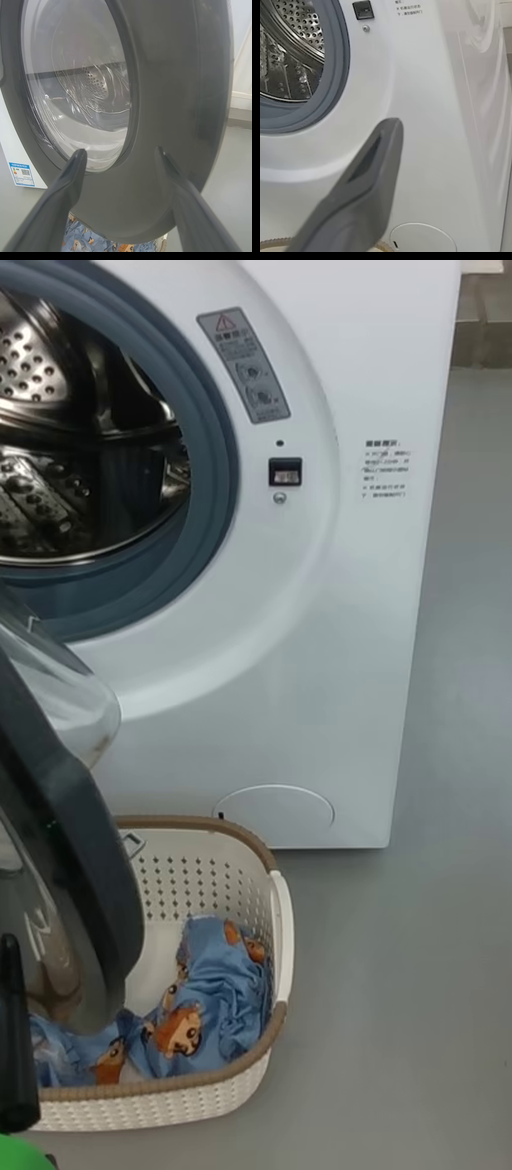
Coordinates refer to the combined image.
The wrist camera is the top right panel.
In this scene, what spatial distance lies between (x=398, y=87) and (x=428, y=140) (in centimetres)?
7.9

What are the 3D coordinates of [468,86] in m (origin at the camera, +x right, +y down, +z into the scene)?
(0.100, -0.047, 0.474)

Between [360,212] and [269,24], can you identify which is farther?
[269,24]

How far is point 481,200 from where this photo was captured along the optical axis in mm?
530

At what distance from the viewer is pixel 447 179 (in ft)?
1.716

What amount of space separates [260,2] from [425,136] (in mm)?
450

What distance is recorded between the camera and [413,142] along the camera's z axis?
50.6 centimetres

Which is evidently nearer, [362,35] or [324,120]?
[362,35]

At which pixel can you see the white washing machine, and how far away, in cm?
[436,21], 39.9 cm

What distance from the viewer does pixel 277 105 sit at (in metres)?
0.606

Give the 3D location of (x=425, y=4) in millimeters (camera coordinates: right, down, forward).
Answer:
(39, -124, 391)

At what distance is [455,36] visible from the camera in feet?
1.434

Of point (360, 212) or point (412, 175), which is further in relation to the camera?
point (412, 175)

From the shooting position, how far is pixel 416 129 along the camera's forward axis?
49.2cm

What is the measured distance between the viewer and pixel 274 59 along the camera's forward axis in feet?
2.315

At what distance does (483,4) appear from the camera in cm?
57.1

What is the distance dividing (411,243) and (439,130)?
22.1cm

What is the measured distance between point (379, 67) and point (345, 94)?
69 mm
